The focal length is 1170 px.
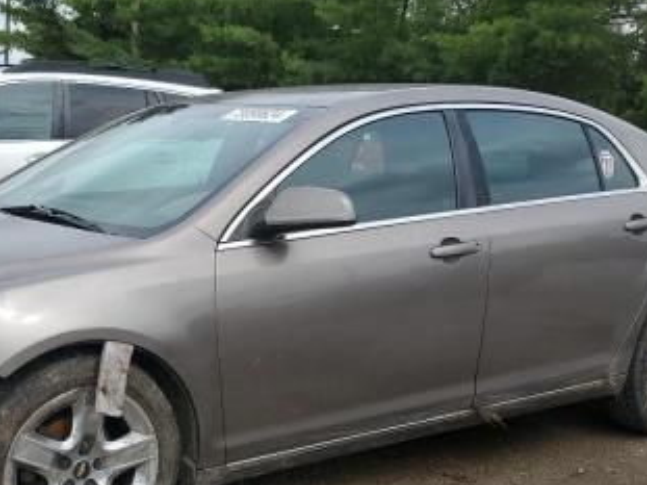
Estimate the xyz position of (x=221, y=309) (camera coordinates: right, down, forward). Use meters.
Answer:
(-0.34, 0.22, 3.90)

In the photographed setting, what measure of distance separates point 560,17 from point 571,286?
65.5 feet

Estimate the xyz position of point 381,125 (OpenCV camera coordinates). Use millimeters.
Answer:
(220, -445, 4616)

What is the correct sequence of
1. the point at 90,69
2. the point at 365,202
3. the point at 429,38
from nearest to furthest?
1. the point at 365,202
2. the point at 90,69
3. the point at 429,38

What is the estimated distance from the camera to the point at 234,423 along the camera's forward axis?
3967 millimetres

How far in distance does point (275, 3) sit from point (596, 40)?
22.2ft

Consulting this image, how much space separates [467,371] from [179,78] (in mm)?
6091

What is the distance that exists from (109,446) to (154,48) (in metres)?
26.4

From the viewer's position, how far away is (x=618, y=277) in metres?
5.21

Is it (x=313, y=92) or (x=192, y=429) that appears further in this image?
(x=313, y=92)

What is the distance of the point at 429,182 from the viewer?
4.70 metres

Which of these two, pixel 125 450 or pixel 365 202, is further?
pixel 365 202

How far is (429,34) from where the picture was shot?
84.4 feet

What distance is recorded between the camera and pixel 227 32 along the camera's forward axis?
25495mm

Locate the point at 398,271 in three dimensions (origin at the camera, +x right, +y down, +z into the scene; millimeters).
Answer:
(275, 110, 4393)

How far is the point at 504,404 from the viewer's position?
15.9 feet

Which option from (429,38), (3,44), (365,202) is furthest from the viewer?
(3,44)

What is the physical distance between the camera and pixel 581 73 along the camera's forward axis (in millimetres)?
25871

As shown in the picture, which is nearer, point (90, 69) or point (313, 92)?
point (313, 92)

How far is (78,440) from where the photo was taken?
3605 mm

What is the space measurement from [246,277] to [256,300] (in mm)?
86

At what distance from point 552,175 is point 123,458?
238 cm

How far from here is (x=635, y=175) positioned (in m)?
5.53
